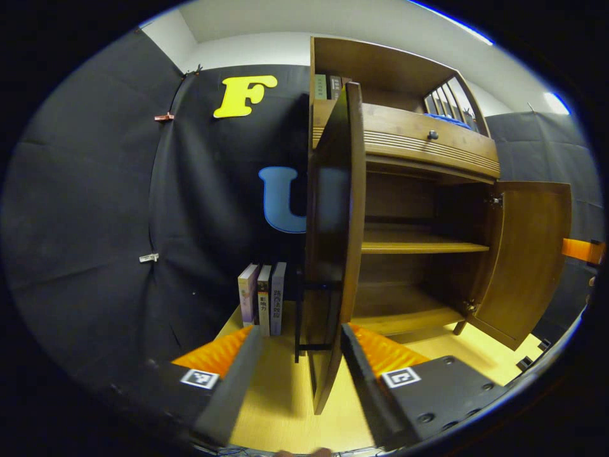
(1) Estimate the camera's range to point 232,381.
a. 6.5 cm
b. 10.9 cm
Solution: a.
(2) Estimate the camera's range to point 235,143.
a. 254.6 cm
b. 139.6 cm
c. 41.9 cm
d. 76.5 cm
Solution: d.
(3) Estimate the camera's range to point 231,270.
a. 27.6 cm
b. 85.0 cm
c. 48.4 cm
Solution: b.
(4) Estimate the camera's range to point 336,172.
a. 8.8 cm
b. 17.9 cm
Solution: b.
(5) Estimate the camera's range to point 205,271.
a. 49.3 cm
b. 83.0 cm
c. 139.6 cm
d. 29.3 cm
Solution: b.
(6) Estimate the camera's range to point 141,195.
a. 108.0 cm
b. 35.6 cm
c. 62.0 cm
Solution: c.
